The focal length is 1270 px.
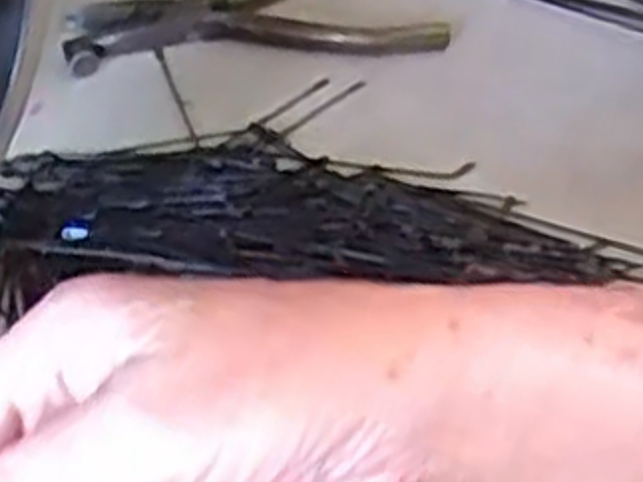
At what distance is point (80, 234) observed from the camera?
0.422 meters

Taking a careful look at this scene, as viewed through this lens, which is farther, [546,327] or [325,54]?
[325,54]

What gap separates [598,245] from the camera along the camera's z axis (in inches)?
16.69

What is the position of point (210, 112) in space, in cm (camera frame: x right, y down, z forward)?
(-4.4, -5.0, 49.3)

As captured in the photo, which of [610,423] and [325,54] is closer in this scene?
[610,423]

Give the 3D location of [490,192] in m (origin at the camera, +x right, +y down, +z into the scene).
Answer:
(0.059, -0.017, 0.448)

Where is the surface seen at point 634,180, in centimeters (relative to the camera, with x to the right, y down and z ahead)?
(11.4, -2.2, 46.4)

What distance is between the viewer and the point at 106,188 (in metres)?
0.443

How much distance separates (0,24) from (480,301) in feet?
0.404

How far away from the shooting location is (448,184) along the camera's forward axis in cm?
45.3

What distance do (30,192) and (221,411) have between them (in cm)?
22.7

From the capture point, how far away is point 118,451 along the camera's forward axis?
24.2 cm

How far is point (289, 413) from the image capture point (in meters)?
0.247

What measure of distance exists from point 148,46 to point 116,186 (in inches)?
3.87

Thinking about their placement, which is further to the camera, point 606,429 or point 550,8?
point 550,8

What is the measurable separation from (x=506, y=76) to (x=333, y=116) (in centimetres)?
7.8

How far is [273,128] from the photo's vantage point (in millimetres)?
483

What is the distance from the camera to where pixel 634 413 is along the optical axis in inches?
10.78

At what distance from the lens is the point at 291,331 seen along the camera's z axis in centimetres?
25.7

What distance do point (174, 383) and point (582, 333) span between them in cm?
8.8

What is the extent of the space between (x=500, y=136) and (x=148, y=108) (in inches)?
5.40
